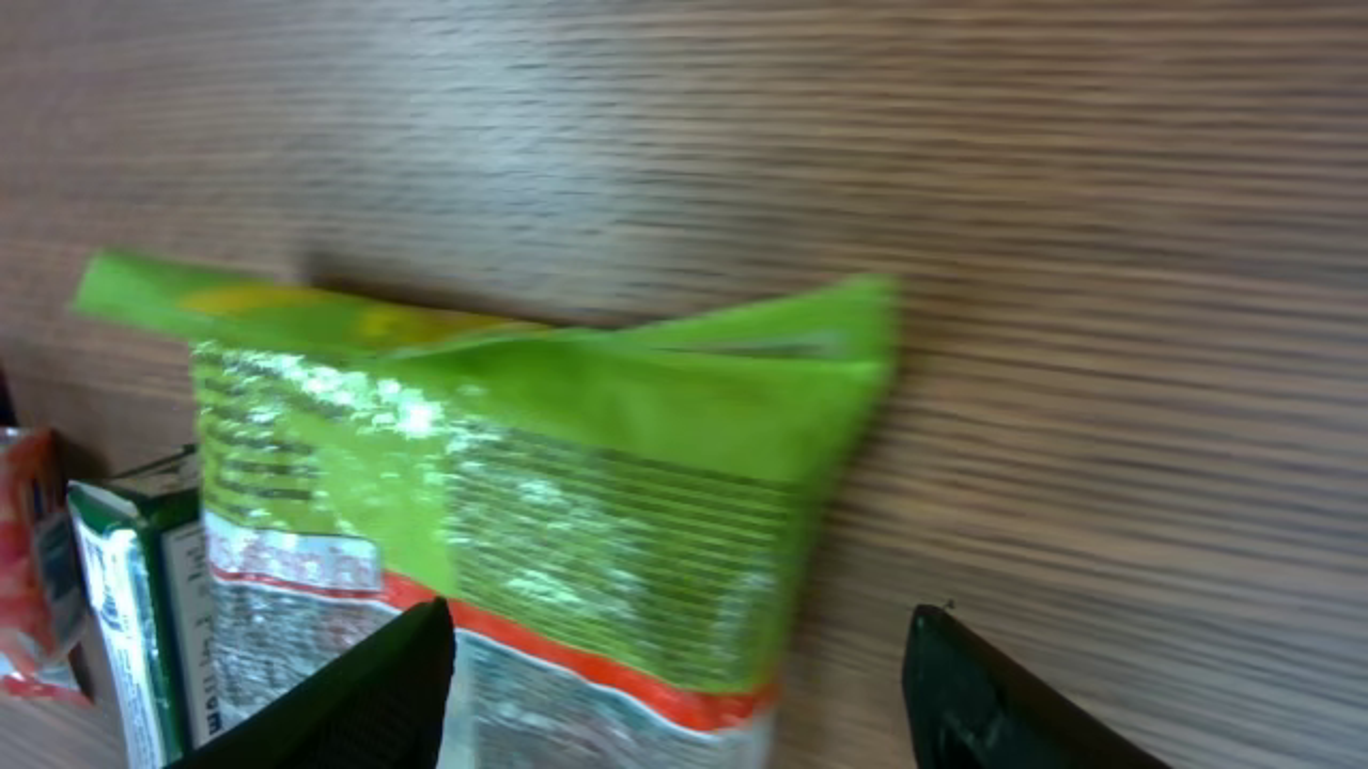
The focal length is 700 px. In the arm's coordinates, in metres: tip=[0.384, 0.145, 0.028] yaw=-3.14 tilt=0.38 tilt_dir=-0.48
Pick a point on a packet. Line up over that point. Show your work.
Packet: pixel (39, 573)
Where the gripper would land: (712, 576)
Error right in the image: about -0.214 m
Error up in the image: about -0.052 m
Image right, in the arm's axes = (cos(yaw), sin(yaw)) = (cos(-3.14), sin(-3.14)) = (-1.000, -0.002)
Image up, in the arm's axes = (-sin(yaw), cos(yaw)) = (0.002, -1.000)
Move = error right * image right + error up * image up = -0.214 * (-1.000, -0.002) + (-0.052) * (0.002, -1.000) = (0.214, 0.052) m
Goal = tip + move = (0.384, 0.145) + (0.214, 0.052) = (0.598, 0.197) m
Length of the move = sqrt(0.214^2 + 0.052^2) = 0.220 m
Already lined up (within 0.02 m)? 0.220 >= 0.02, so no
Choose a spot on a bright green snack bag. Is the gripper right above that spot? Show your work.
Bright green snack bag: pixel (571, 477)
Where the gripper would land: (712, 576)
Error right in the image: about -0.024 m
Error up in the image: about 0.014 m
Image right, in the arm's axes = (cos(yaw), sin(yaw)) = (cos(-3.14), sin(-3.14)) = (-1.000, -0.002)
Image up, in the arm's axes = (-sin(yaw), cos(yaw)) = (0.002, -1.000)
Move = error right * image right + error up * image up = -0.024 * (-1.000, -0.002) + 0.014 * (0.002, -1.000) = (0.024, -0.014) m
Goal = tip + move = (0.384, 0.145) + (0.024, -0.014) = (0.408, 0.131) m
Length of the move = sqrt(0.024^2 + (-0.014)^2) = 0.028 m
Lined up (within 0.02 m)? 0.028 >= 0.02, so no
